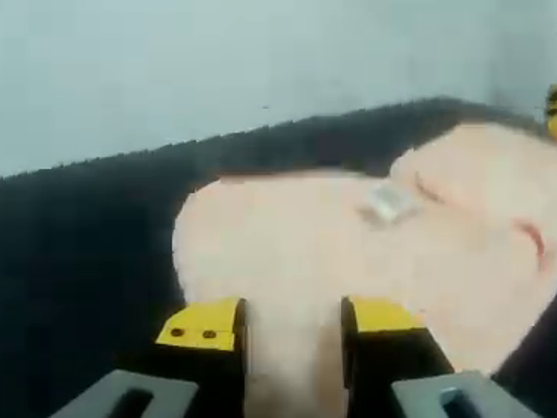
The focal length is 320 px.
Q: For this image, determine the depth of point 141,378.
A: 6.6 cm
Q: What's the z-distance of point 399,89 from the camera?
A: 55.7 cm
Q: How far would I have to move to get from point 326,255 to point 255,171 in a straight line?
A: 18.1 cm
